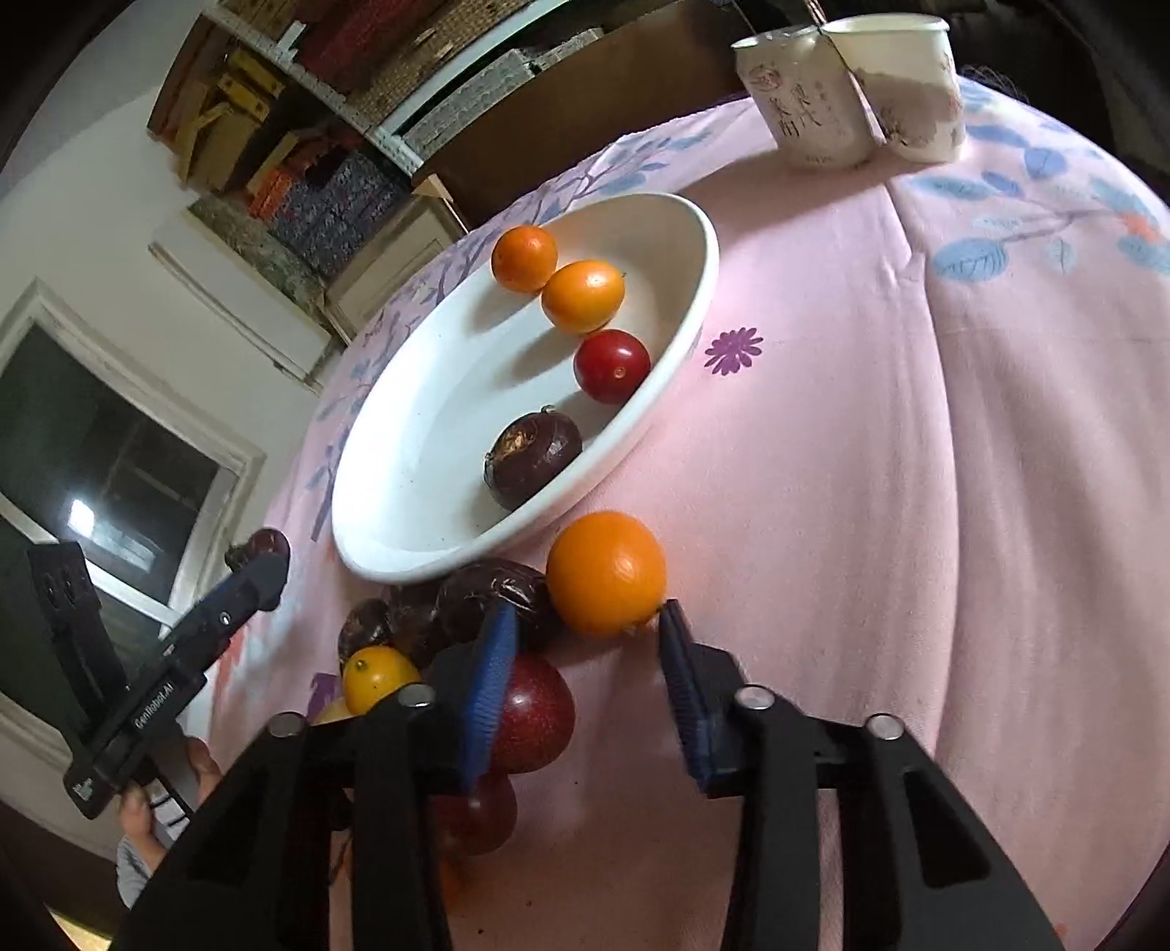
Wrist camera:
### I'd like to know the width of the small orange at (607,566).
33 millimetres

### Need depth of the small orange at (607,566) from the camera.
114 millimetres

### How far are the large orange at (526,249) and the red fruit at (538,721) from each other?
258 millimetres

### What's the depth of the red fruit at (538,721) in this frame?
110 millimetres

### Along the viewing direction, how far away is the large orange at (526,249)?
249 millimetres

